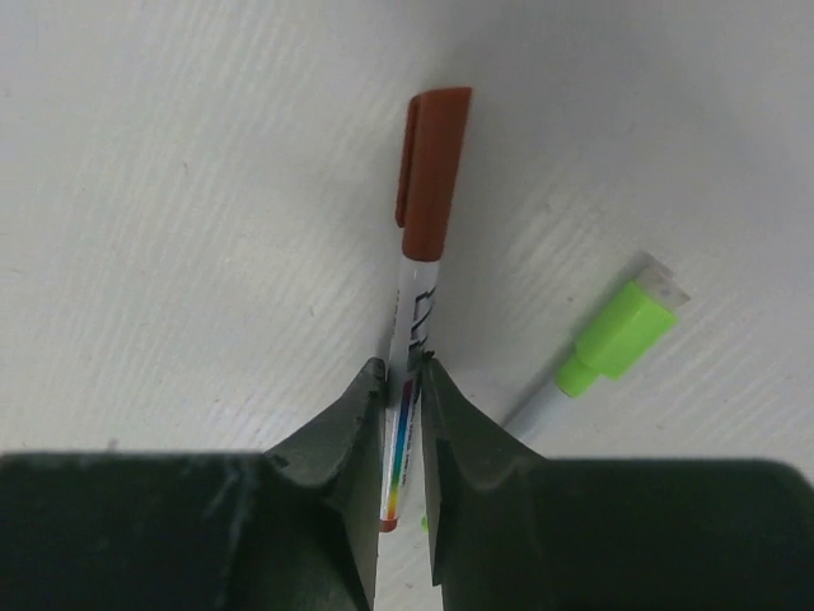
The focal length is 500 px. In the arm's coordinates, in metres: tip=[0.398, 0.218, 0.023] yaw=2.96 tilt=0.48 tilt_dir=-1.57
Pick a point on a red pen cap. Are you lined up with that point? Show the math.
Red pen cap: at (436, 115)
Going straight down, the gripper lands at: (404, 367)
Gap right in the image ≈ 0.008 m
Gap up in the image ≈ 0.072 m
Image right, in the arm's axes = (cos(yaw), sin(yaw)) = (cos(2.96), sin(2.96)) = (-0.984, 0.181)
Image up, in the arm's axes = (-sin(yaw), cos(yaw)) = (-0.181, -0.984)
Move = gap right × image right + gap up × image up = 0.008 × (-0.984, 0.181) + 0.072 × (-0.181, -0.984) = (-0.021, -0.069) m
Target = tip + move = (0.398, 0.218) + (-0.021, -0.069) = (0.377, 0.149) m
Distance to move = √((-0.021)² + (-0.069)²) = 0.072 m
Lined up (within 0.02 m)? 0.072 ≥ 0.02, so no
